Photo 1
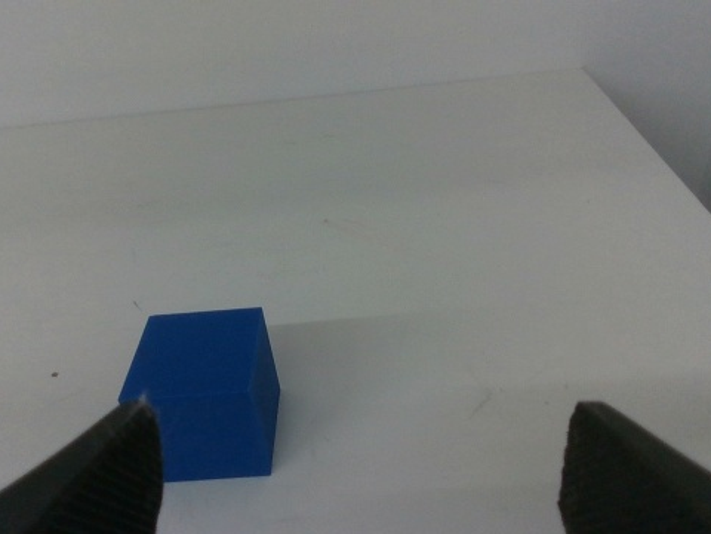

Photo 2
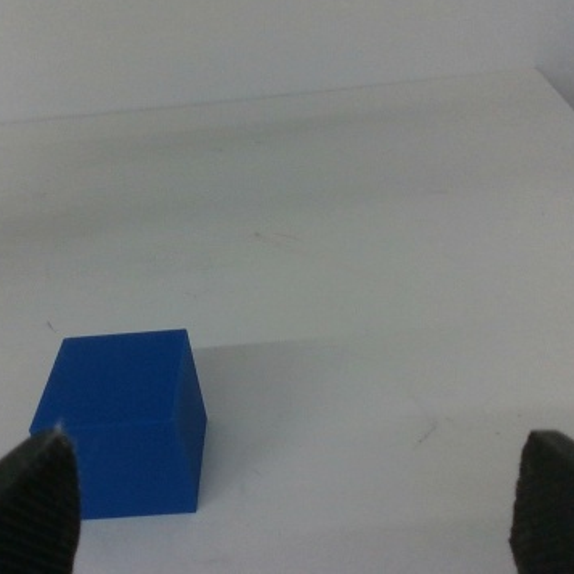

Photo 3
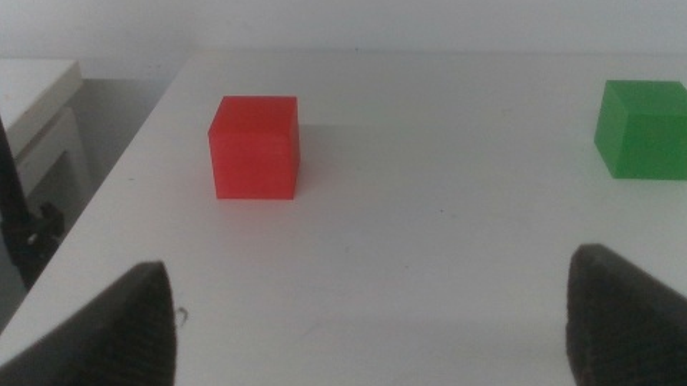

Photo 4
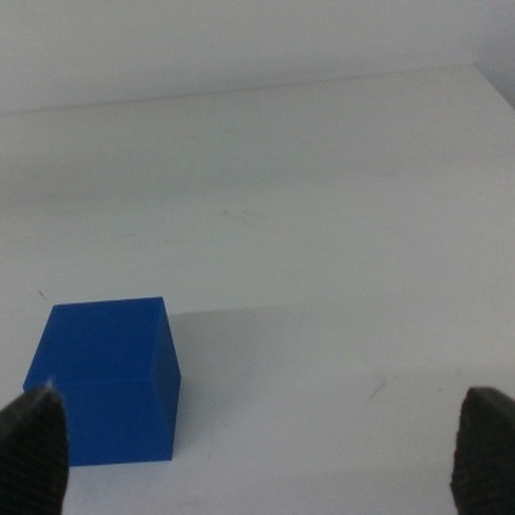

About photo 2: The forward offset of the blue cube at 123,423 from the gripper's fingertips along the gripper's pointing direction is 116 mm.
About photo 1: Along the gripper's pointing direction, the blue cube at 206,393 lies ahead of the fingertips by 116 mm.
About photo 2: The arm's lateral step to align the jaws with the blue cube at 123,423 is 53 mm to the left.
